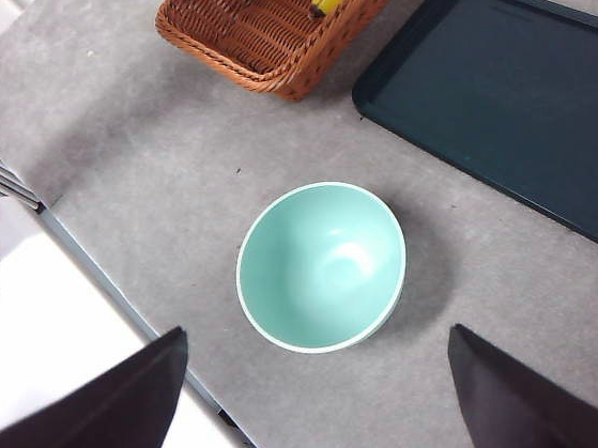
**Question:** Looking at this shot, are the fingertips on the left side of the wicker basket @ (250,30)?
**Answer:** No.

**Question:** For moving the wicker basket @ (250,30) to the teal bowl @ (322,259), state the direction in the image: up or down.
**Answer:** Down.

